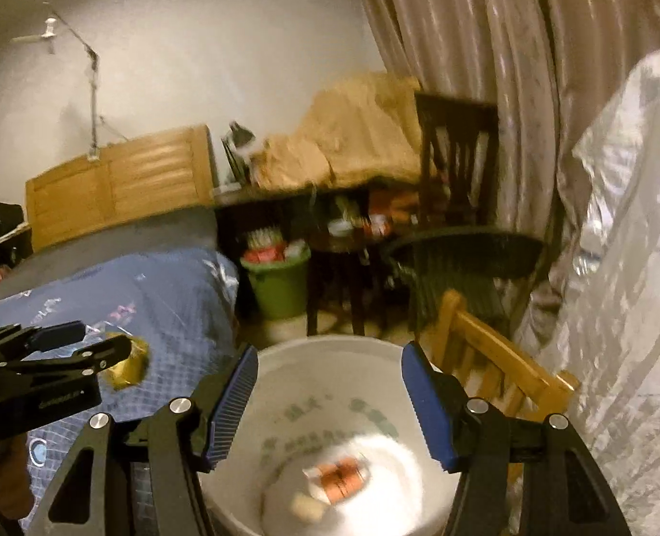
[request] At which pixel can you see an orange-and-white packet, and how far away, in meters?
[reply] (x=338, y=475), 0.3 m
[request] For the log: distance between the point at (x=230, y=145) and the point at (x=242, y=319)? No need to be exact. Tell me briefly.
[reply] Around 1.1 m.
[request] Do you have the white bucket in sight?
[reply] yes
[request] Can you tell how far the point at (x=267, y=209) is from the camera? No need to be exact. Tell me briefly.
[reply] The point at (x=267, y=209) sits about 1.3 m away.
